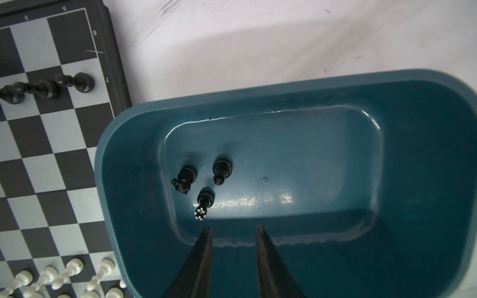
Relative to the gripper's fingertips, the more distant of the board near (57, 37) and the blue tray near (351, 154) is the board.
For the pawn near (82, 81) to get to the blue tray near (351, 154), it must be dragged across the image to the right.
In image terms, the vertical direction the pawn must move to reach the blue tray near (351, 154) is down.
